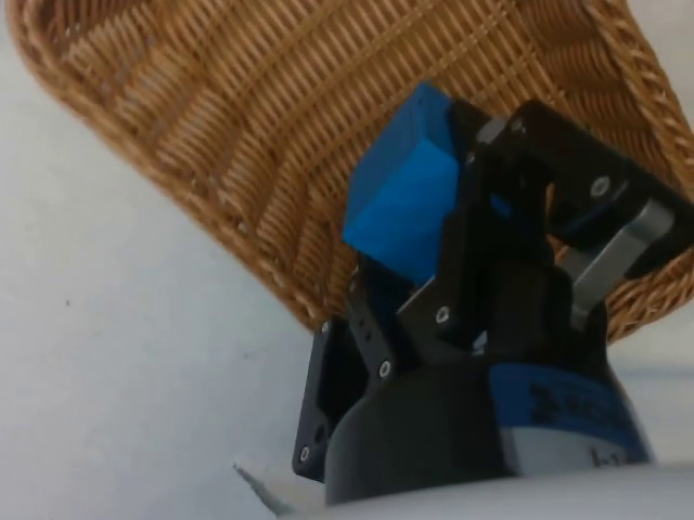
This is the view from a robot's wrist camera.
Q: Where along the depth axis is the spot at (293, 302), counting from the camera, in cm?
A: Looking through the camera, the spot at (293, 302) is about 31.6cm away.
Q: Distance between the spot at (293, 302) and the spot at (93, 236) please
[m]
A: Measured point to point, the spot at (293, 302) and the spot at (93, 236) are 0.125m apart.
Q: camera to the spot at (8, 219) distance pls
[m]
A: Along the camera's viewing axis, the spot at (8, 219) is 0.352m out.
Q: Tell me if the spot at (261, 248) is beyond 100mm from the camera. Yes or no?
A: Yes
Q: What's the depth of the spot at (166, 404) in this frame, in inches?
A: The depth of the spot at (166, 404) is 17.2in.
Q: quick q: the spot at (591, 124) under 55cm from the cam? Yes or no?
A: Yes
